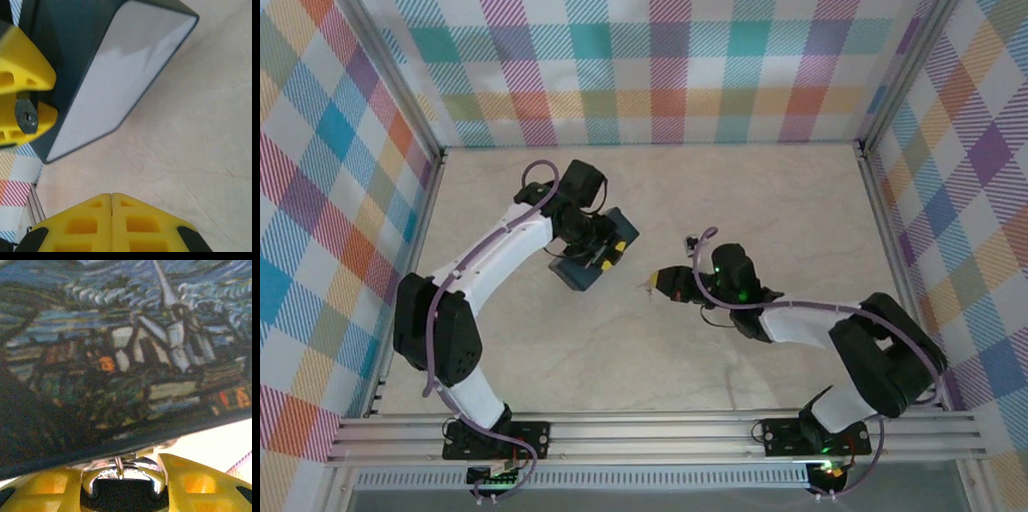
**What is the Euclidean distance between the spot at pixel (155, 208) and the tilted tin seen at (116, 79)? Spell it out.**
Four inches

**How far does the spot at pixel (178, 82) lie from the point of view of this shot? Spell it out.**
Ten inches

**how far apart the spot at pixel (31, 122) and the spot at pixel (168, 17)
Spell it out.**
Five inches

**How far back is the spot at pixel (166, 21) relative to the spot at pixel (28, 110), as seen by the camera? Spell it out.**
One inch

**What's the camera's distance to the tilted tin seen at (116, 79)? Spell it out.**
Six inches

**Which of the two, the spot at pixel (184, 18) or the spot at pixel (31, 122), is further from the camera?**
The spot at pixel (184, 18)

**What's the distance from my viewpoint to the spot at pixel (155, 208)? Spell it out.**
Three inches

